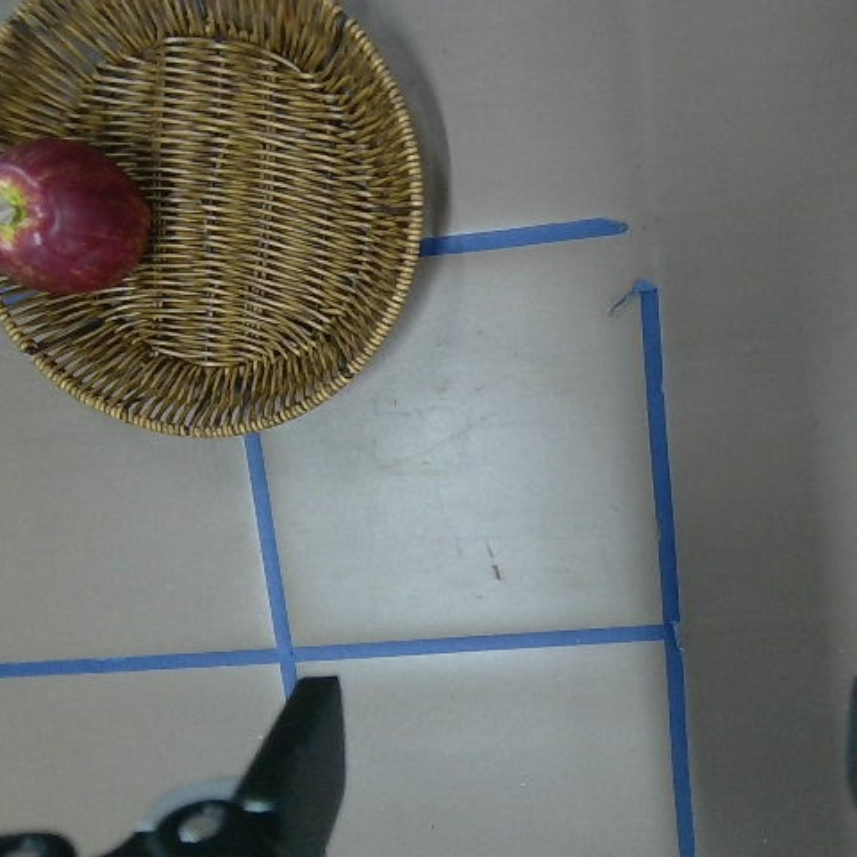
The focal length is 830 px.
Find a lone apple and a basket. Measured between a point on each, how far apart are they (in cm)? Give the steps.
Lone apple: pixel (50, 215), depth ~ 40.2 cm
Basket: pixel (275, 232), depth ~ 45.9 cm
Offset across the image ~ 9.4 cm
Depth offset = 45.9 - 40.2 = 5.7 cm
Total distance = sqrt(offset across the image**2 + depth offset**2) = sqrt(9.4**2 + 5.7**2) = 11.0 cm
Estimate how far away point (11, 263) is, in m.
0.409
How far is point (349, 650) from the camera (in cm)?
50.7
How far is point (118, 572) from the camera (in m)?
0.511
